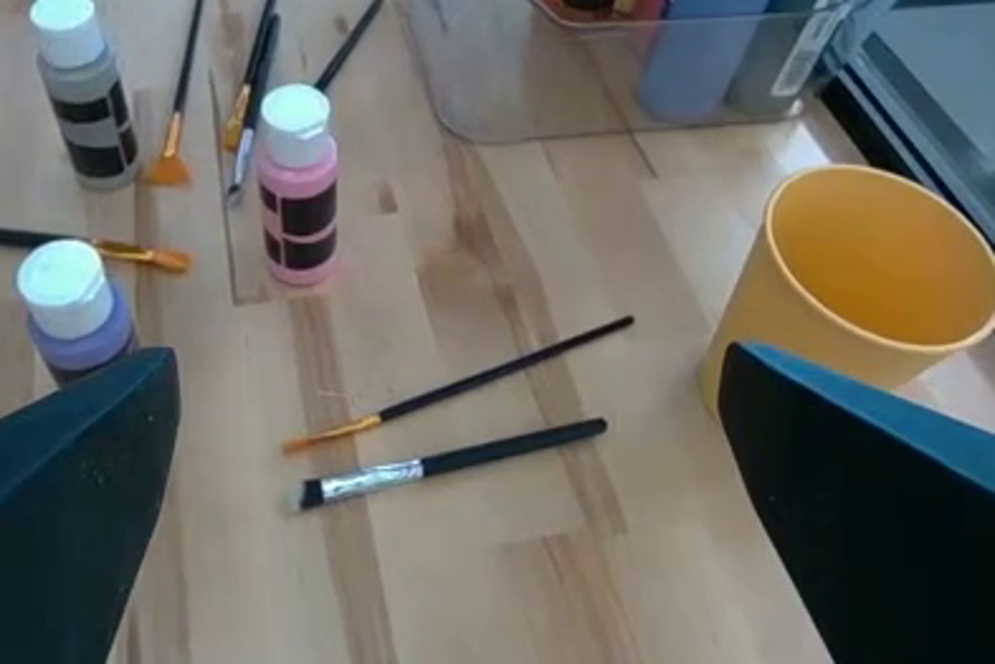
Would choosing the purple bottle at x=79, y=315 be an error if the request was for whichever of the purple bottle at x=79, y=315 and the pink bottle at x=300, y=168 is further right in the image? yes
If I drag the grey-labelled bottle at x=79, y=72 straight toward the pink bottle at x=300, y=168, which way does it move in the image, left or right? right
Moving sideways, through which edge could the grey-labelled bottle at x=79, y=72 leave the frame only after the longer trip: left or right? right
